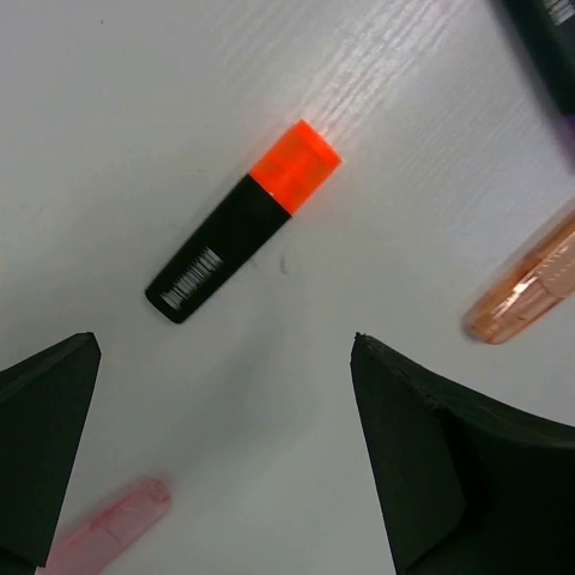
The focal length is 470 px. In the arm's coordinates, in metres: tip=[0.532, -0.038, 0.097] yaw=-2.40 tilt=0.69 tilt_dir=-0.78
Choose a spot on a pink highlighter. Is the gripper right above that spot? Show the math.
Pink highlighter: pixel (97, 542)
Going straight down, the gripper lands at: (235, 296)
Offset right in the image ≈ -0.077 m
Offset up in the image ≈ -0.136 m
Image right, in the arm's axes = (cos(yaw), sin(yaw)) = (cos(-2.40), sin(-2.40)) = (-0.737, -0.675)
Image up, in the arm's axes = (-sin(yaw), cos(yaw)) = (0.675, -0.737)
Move = offset right × image right + offset up × image up = -0.077 × (-0.737, -0.675) + (-0.136) × (0.675, -0.737) = (-0.035, 0.152) m
New position = tip + move = (0.532, -0.038) + (-0.035, 0.152) = (0.497, 0.114) m
Distance to move = √((-0.035)² + 0.152²) = 0.156 m
Lined up (within 0.02 m)? 0.156 ≥ 0.02, so no
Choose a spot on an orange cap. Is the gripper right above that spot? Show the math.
Orange cap: pixel (300, 162)
Going straight down, the gripper lands at: (235, 296)
Offset right in the image ≈ 0.029 m
Offset up in the image ≈ 0.061 m
Image right, in the arm's axes = (cos(yaw), sin(yaw)) = (cos(-2.40), sin(-2.40)) = (-0.737, -0.675)
Image up, in the arm's axes = (-sin(yaw), cos(yaw)) = (0.675, -0.737)
Move = offset right × image right + offset up × image up = 0.029 × (-0.737, -0.675) + 0.061 × (0.675, -0.737) = (0.020, -0.065) m
New position = tip + move = (0.532, -0.038) + (0.020, -0.065) = (0.552, -0.103) m
Distance to move = √(0.020² + (-0.065)²) = 0.068 m
Lined up (within 0.02 m)? 0.068 ≥ 0.02, so no
